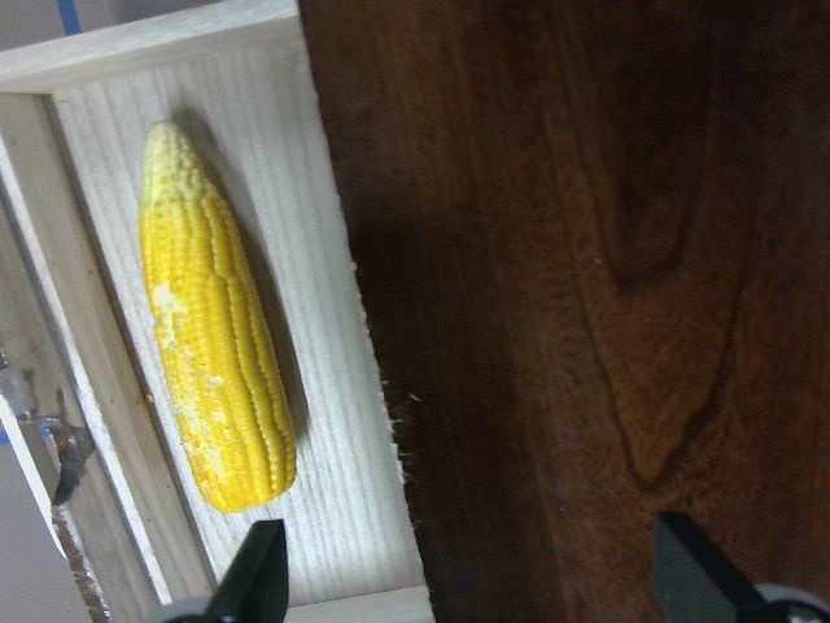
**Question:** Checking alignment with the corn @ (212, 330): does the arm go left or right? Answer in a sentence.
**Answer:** The side of the gripper that the corn @ (212, 330) is on is the left.

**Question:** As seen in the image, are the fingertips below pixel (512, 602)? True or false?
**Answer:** False.

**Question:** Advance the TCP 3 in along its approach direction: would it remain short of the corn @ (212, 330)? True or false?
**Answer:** True

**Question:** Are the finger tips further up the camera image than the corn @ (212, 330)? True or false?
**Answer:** False.

